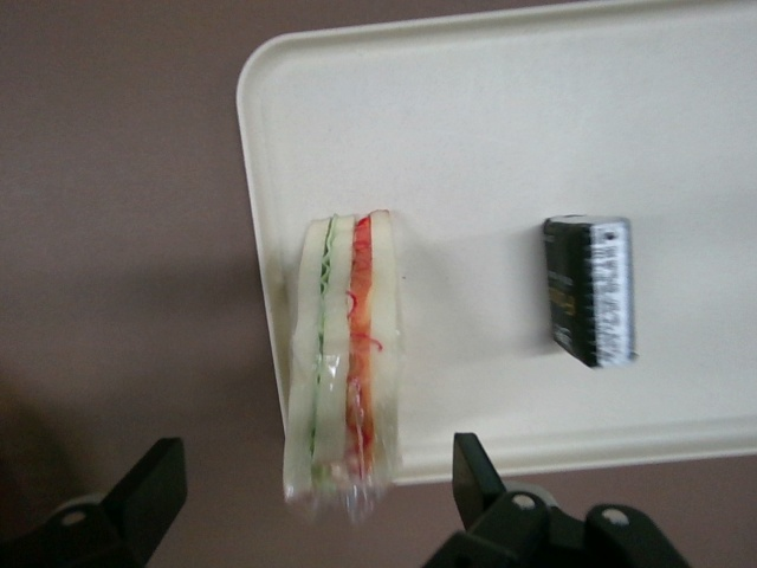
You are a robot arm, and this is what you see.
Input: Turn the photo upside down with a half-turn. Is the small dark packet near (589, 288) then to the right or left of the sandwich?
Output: left
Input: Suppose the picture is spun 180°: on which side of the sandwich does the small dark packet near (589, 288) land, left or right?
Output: left
